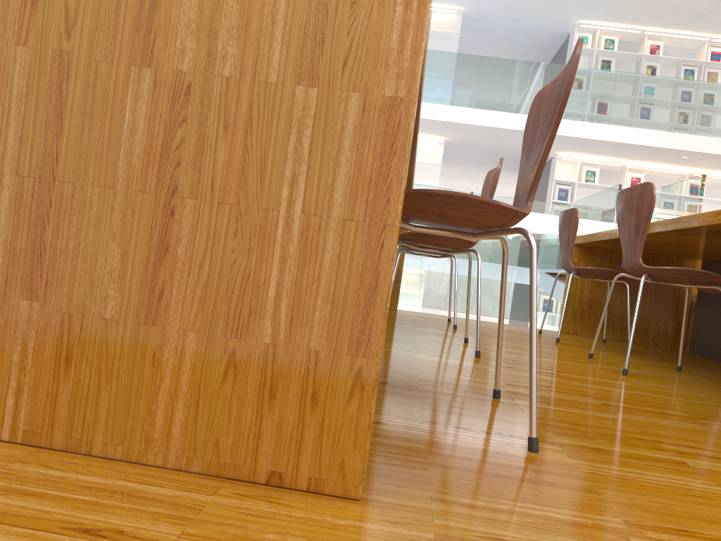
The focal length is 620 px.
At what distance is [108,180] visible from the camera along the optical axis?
72cm

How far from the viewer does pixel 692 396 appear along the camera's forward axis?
74.9 inches

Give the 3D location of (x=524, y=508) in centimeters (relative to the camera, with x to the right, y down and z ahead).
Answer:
(20, 29, 75)

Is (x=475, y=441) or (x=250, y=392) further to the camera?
(x=475, y=441)

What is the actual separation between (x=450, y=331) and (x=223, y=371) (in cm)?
231

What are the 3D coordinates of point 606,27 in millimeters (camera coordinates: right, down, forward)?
(3730, -3687, 9464)

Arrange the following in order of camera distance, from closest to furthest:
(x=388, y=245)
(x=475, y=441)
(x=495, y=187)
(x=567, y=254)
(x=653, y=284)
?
(x=388, y=245), (x=475, y=441), (x=495, y=187), (x=567, y=254), (x=653, y=284)

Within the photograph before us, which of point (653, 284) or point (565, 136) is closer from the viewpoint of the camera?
point (653, 284)

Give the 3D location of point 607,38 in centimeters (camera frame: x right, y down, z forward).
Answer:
(383, -359, 965)

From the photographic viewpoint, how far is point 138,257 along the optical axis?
2.35 ft

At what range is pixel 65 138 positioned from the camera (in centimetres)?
72

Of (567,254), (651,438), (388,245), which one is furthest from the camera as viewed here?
(567,254)

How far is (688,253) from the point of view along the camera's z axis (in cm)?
343

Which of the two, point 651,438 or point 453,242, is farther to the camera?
point 453,242

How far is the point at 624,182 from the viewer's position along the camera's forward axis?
9.63m

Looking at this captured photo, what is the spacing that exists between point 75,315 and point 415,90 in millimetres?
467

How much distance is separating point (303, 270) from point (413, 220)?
545mm

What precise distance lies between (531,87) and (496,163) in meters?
2.59

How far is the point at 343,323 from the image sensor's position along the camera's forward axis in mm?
701

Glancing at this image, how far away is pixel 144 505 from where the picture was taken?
2.02 ft

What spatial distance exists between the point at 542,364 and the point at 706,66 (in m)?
9.39

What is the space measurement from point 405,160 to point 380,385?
79 cm

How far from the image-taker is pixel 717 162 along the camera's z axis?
28.7 feet
